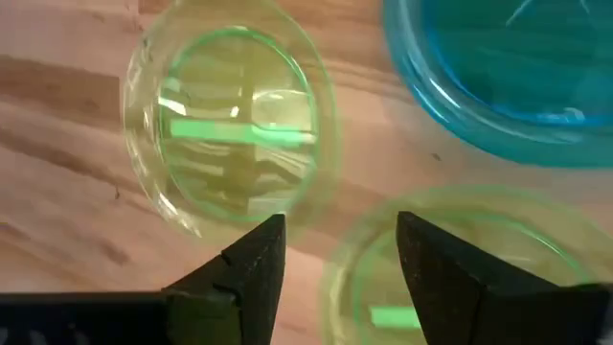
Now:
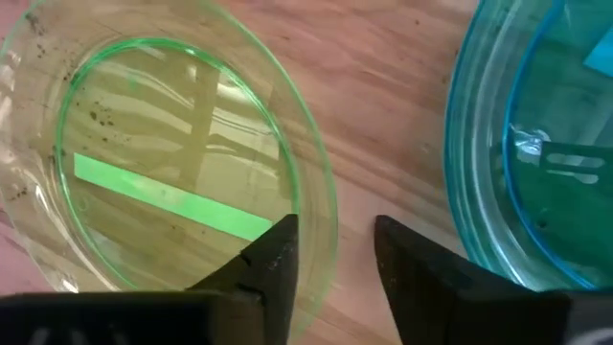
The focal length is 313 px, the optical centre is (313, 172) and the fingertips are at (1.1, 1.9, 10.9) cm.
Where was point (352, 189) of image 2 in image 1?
[346, 91]
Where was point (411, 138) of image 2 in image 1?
[375, 46]
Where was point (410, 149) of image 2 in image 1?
[376, 53]
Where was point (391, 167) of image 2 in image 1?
[367, 69]
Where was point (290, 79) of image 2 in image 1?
[304, 30]
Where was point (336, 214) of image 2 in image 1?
[336, 114]
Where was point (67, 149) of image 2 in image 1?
[165, 119]
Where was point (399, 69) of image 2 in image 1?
[359, 7]
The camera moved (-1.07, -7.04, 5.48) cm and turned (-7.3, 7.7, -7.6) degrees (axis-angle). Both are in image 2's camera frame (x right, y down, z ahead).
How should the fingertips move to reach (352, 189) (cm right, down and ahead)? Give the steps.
In image 1: (346, 91)
Lens distortion: small
Corrected for the turn = (346, 91) rotated by (7.3, -7.7, 7.6) degrees = (318, 50)
Parallax in y = 50 - 189 = -139 px
Pixels from centre = 50 - 172 = -122 px
Depth = (focal length × move down - pixels from centre × move ahead) / parallax = (313 × (-7.04) - (-122) × 5.48) / (-139) = (-2203.52 - (-668.56)) / (-139) = -1534.96 / (-139) = 11.0 cm
Right of the camera = (x - centre x) × depth / focal length = (352 - 313) × 11.0 / 313 = 1.4 cm
Down from the camera = (y - centre y) × depth / focal length = (189 - 172) × 11.0 / 313 = 0.6 cm
From the fingertips = (right, down, depth) - fingertips = (1.4, 0.6, 11.0) - (1.1, 1.9, 10.9) = (0.3, -1.3, 0.1) cm
Is that point where the fingertips would close? maybe
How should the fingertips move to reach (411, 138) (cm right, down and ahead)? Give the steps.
In image 1: (375, 46)
Lens distortion: small
Corrected for the turn = (375, 46) rotated by (7.3, -7.7, 7.6) degrees = (354, 7)
Parallax in y = 7 - 138 = -131 px
Pixels from centre = 7 - 172 = -165 px
Depth = (focal length × move down - pixels from centre × move ahead) / parallax = (313 × (-7.04) - (-165) × 5.48) / (-131) = (-2203.52 - (-904.2)) / (-131) = -1299.32 / (-131) = 9.9 cm
Right of the camera = (x - centre x) × depth / focal length = (411 - 313) × 9.9 / 313 = 3.1 cm
Down from the camera = (y - centre y) × depth / focal length = (138 - 172) × 9.9 / 313 = -1.1 cm
From the fingertips = (right, down, depth) - fingertips = (3.1, -1.1, 9.9) - (1.1, 1.9, 10.9) = (2.0, -3.0, -1.0) cm
Is that point where the fingertips would close? no
